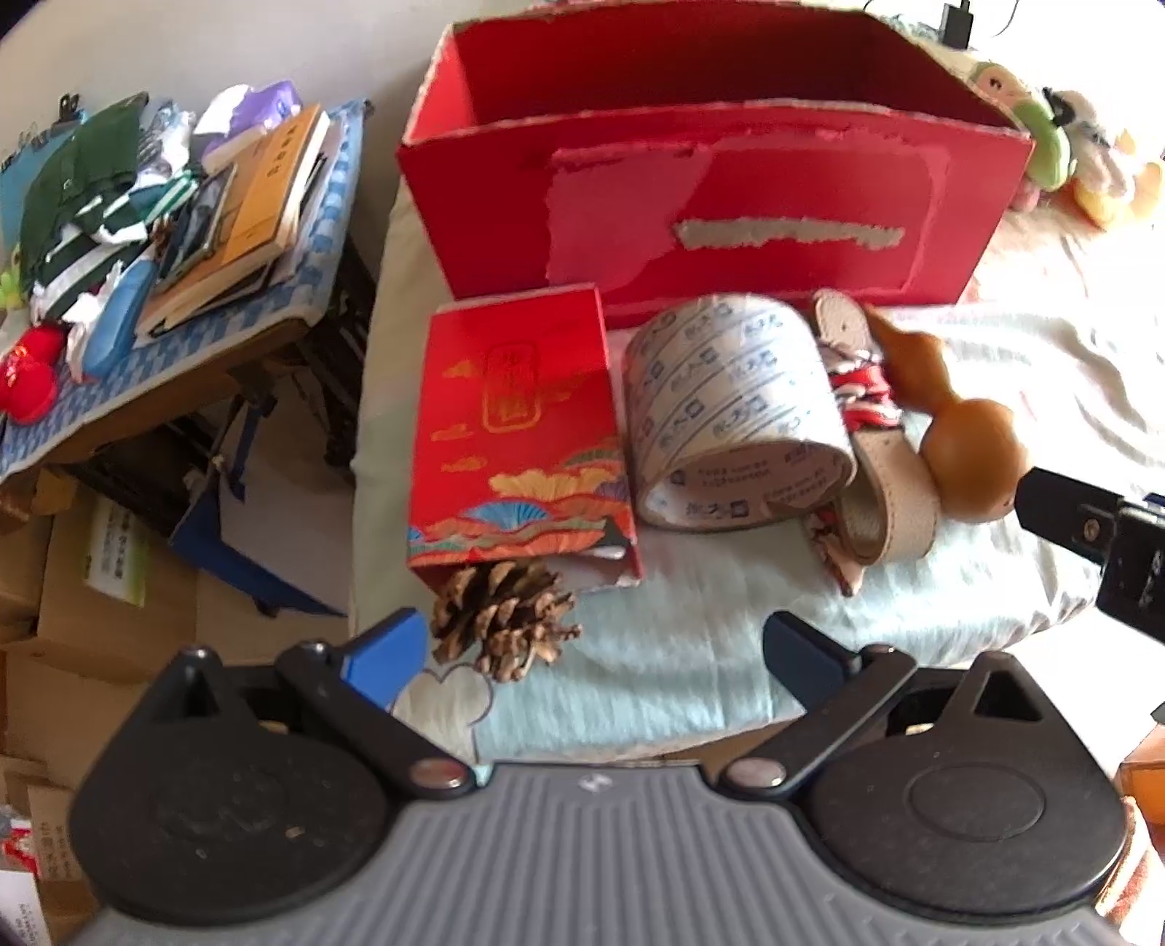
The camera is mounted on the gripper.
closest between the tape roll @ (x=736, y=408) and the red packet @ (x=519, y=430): tape roll
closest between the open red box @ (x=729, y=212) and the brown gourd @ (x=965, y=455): brown gourd
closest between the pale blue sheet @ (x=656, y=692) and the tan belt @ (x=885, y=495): tan belt
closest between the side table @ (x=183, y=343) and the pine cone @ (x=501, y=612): pine cone
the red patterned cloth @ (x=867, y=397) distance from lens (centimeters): 18.7
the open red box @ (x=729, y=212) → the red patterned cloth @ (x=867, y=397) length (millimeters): 91
